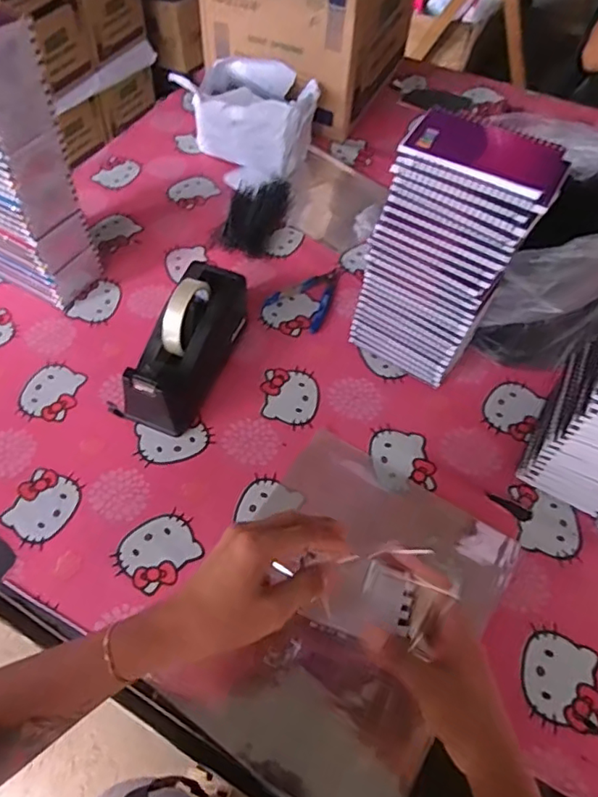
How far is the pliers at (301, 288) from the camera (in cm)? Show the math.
Opposite edges: (338, 267), (309, 331)
True size across the line of sight ≈ 10.0 cm
Size in pixels = √((338 − 309)² + (331 − 267)²) = 70 px
Focal length ≈ 560 px
Distance = focal length × true size ÷ size in pixels = 560 × 10.0 ÷ 70 = 80.0 cm
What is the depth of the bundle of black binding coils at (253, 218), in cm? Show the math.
Opposite edges: (279, 178), (250, 257)
True size across the line of sight ≈ 13.0 cm
Size in pixels = √((279 − 250)² + (257 − 178)²) = 84 px
Distance = focal length × true size ÷ size in pixels = 560 × 13.0 ÷ 84 = 86.7 cm
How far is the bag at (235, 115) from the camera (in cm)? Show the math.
Opposite edges: (170, 81), (317, 81)
True size across the line of sight ≈ 24.2 cm
Size in pixels = 317 − 170 = 147 px
Distance = focal length × true size ÷ size in pixels = 560 × 24.2 ÷ 147 = 92.2 cm
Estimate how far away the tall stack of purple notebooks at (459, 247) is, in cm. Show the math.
Opposite edges: (505, 129), (384, 361)
True size across the line of sight ≈ 29.4 cm
Size in pixels = √((505 − 384)² + (361 − 129)²) = 262 px
Distance = focal length × true size ÷ size in pixels = 560 × 29.4 ÷ 262 = 62.8 cm
